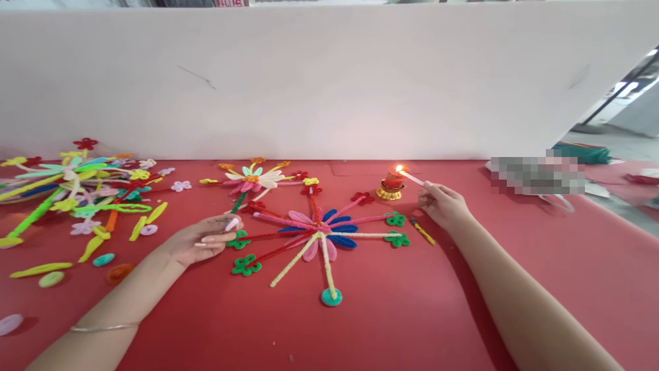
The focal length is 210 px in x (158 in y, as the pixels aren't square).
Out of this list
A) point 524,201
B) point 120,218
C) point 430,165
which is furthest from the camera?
point 430,165

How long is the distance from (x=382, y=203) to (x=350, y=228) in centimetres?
12.2

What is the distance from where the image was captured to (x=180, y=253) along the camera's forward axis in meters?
0.283

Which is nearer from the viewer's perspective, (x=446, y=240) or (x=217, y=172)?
(x=446, y=240)

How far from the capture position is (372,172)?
0.575 m

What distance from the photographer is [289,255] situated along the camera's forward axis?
1.108ft

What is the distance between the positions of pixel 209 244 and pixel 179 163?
0.442m

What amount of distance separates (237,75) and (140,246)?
1.758 feet

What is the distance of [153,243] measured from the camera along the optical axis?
348 mm

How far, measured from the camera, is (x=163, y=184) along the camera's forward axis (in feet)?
1.571

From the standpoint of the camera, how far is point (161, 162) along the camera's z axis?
22.76 inches

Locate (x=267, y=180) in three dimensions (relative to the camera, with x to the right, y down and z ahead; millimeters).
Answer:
(-148, -15, 492)

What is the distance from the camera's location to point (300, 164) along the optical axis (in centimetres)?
57.9

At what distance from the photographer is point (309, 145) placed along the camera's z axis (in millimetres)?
569

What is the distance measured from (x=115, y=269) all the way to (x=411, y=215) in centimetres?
51.4

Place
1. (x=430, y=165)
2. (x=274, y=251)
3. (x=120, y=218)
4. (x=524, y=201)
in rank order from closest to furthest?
(x=274, y=251) → (x=120, y=218) → (x=524, y=201) → (x=430, y=165)

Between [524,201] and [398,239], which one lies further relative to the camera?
[524,201]

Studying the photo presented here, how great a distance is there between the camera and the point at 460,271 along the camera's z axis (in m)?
0.348

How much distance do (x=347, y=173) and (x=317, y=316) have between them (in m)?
0.398

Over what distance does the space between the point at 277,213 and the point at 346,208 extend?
14.0 centimetres

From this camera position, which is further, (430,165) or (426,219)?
(430,165)

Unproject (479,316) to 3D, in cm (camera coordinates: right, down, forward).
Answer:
(18.6, 21.7, 29.3)

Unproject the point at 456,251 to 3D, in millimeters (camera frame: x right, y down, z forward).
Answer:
(205, 143, 377)
